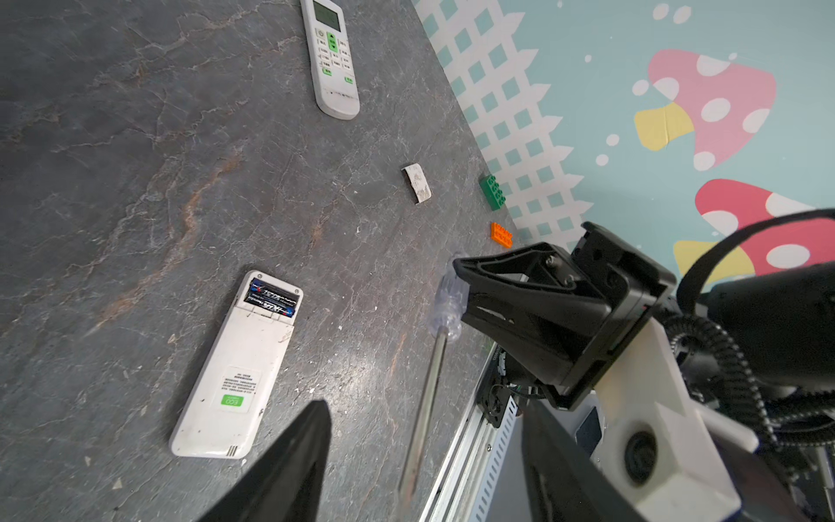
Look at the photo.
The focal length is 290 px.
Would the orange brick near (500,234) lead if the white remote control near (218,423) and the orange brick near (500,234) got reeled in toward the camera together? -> no
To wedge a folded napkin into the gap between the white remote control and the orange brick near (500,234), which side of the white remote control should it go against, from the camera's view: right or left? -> right
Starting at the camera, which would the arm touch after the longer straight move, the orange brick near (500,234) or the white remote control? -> the orange brick
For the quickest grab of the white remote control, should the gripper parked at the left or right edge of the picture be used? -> left
